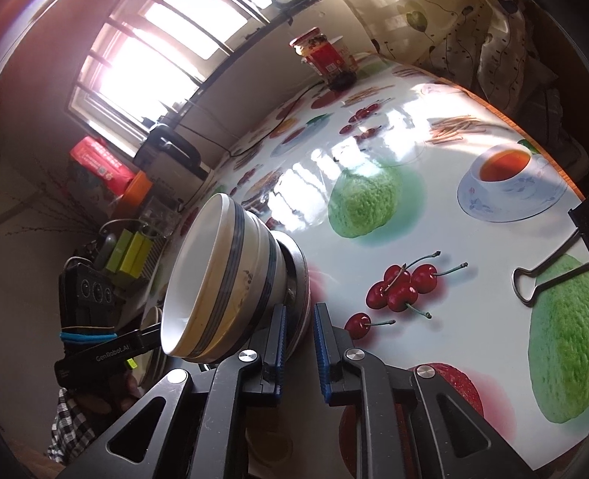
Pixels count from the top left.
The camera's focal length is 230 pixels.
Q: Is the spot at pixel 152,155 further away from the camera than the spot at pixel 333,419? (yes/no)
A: Yes
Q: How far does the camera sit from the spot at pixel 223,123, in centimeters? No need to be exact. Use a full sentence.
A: The depth of the spot at pixel 223,123 is 66 centimetres.
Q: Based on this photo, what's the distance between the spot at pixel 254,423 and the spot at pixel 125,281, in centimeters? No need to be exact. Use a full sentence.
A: In the real scene, the spot at pixel 254,423 and the spot at pixel 125,281 are separated by 75 centimetres, point to point.
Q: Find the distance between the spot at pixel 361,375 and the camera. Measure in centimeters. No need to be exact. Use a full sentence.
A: From where the picture was taken, the spot at pixel 361,375 is about 6 centimetres away.
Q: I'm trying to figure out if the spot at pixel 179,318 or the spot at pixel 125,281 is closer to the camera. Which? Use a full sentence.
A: From the camera's viewpoint, the closer of the spot at pixel 179,318 and the spot at pixel 125,281 is the spot at pixel 179,318.
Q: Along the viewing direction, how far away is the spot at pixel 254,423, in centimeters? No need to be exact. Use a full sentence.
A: Seen from the camera, the spot at pixel 254,423 lies at a depth of 14 centimetres.
